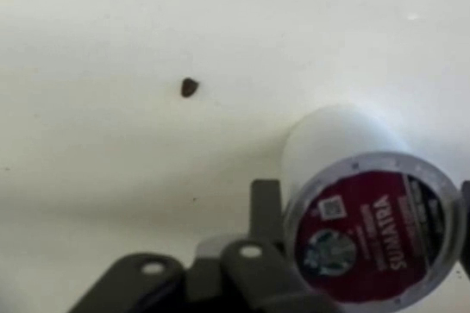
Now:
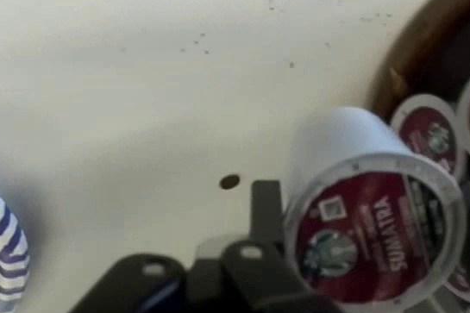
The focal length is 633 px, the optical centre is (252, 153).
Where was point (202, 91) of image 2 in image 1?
hidden
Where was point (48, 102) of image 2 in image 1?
[80, 234]
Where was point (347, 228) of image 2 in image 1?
moved
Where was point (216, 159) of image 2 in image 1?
out of view
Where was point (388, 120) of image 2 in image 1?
out of view
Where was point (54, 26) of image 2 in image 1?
[120, 145]
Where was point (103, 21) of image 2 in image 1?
[183, 159]
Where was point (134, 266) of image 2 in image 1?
on the gripper
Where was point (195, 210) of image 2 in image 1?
out of view
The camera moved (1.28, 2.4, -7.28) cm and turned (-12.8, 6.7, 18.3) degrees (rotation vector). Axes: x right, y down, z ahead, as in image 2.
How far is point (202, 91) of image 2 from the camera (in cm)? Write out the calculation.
In image 1: hidden, so can't triangulate
Depth ≈ 29.9 cm
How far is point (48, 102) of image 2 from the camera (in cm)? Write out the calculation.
In image 1: (80, 234)
Lens distortion: small
Without the rotation = (80, 234) rotated by (12.8, -6.7, -18.3) degrees = (14, 158)
Parallax in y = 158 - 102 = 56 px
Pixels from centre = 158 - 153 = 5 px
Depth = (focal length · move down - pixels from centre · move ahead) / parallax = (633 · 2.4 - 5 · (-7.28)) / 56 = (1519.2 - (-36.4)) / 56 = 1555.6 / 56 = 27.8 cm
